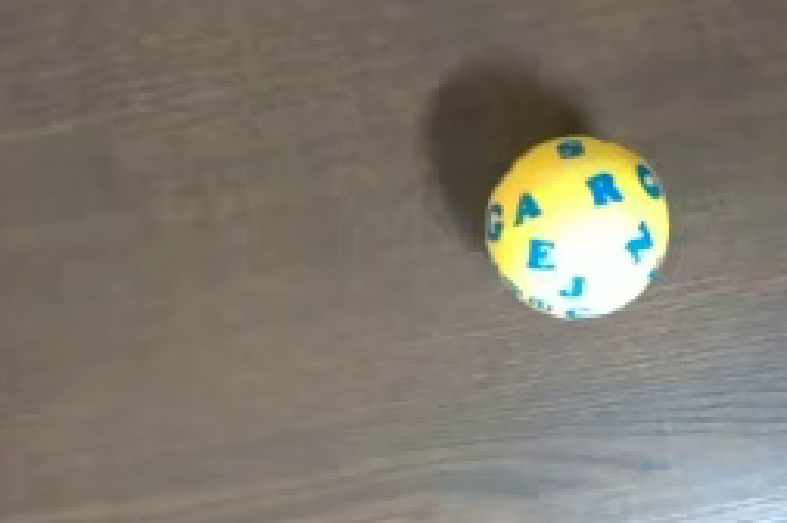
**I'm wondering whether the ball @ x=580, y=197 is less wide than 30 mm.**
No

